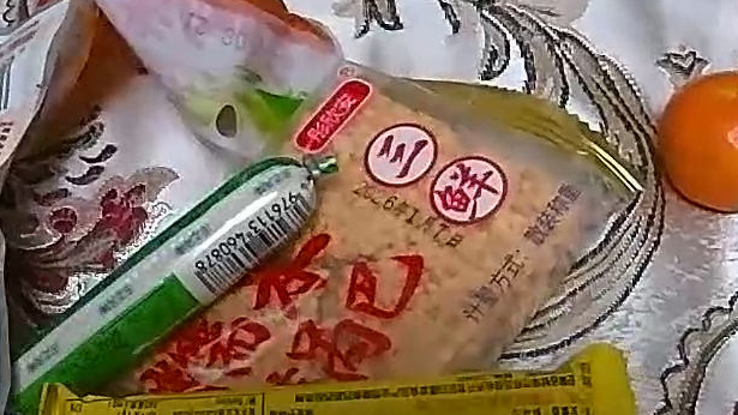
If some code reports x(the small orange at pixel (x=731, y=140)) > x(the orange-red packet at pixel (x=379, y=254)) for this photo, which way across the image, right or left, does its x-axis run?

Right.

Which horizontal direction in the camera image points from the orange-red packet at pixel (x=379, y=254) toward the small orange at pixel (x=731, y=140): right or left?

Right.

